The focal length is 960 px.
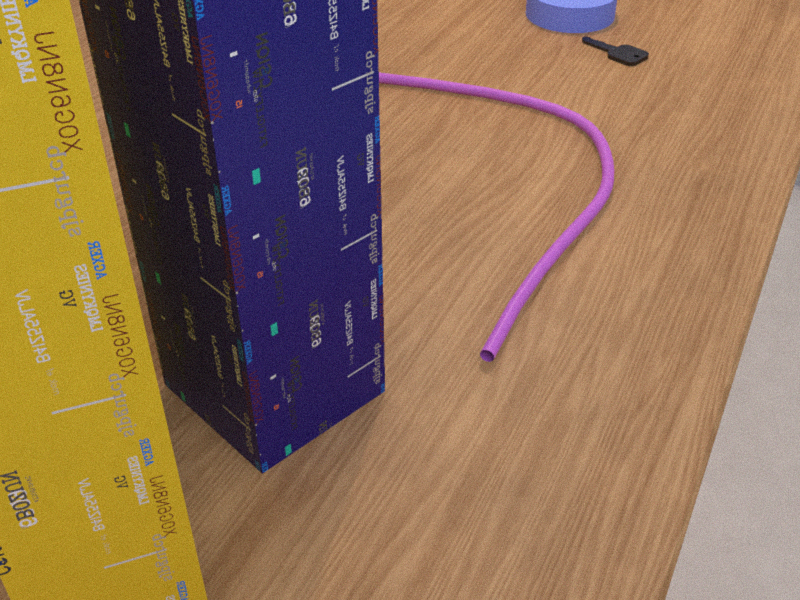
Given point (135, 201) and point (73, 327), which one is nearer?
point (73, 327)

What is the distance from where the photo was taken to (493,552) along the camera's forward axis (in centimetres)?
35.2

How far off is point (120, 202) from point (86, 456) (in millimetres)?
299

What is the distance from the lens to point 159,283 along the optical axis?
0.370 meters

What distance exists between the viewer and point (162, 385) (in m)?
0.421

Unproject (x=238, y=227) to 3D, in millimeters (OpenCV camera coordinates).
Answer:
(-52, -23, 309)

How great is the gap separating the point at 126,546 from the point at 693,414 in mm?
240

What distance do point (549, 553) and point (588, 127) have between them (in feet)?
1.021

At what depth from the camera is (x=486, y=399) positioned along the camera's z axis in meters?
0.413

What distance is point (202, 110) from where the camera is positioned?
28.2cm

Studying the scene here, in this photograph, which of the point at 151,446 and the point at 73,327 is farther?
the point at 151,446

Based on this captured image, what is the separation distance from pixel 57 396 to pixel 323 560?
141 mm

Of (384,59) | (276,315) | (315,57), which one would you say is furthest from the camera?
(384,59)

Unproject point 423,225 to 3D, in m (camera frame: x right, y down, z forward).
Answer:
(0.013, -0.040, 0.515)

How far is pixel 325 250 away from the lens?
0.344 m

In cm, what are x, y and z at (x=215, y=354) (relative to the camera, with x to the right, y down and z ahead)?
(-6.9, 2.1, 36.0)

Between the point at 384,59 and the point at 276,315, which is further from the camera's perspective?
the point at 384,59

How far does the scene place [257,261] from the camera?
0.322 metres

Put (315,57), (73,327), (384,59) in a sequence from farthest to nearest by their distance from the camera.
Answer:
(384,59)
(315,57)
(73,327)

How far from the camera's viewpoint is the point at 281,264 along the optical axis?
33.1 centimetres

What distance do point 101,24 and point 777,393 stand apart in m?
1.358

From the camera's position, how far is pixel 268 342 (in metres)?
0.346

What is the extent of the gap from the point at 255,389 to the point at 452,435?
90mm
